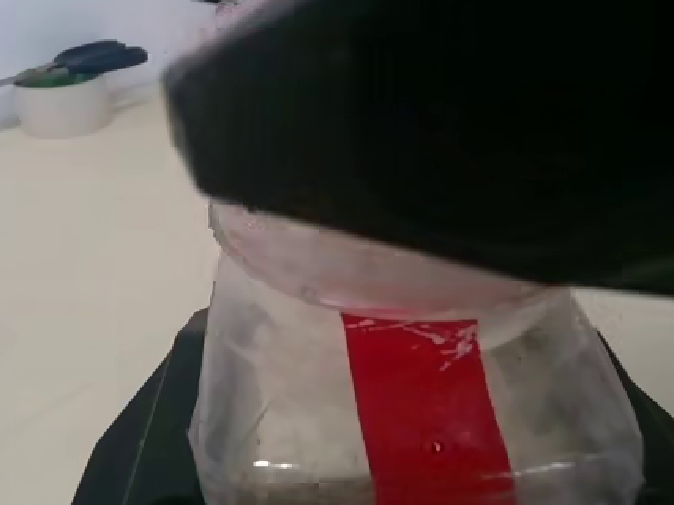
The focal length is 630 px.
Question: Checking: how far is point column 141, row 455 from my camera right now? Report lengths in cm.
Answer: 6.2

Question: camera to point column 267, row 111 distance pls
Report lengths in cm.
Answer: 5.9

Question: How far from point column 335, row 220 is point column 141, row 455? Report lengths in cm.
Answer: 3.1

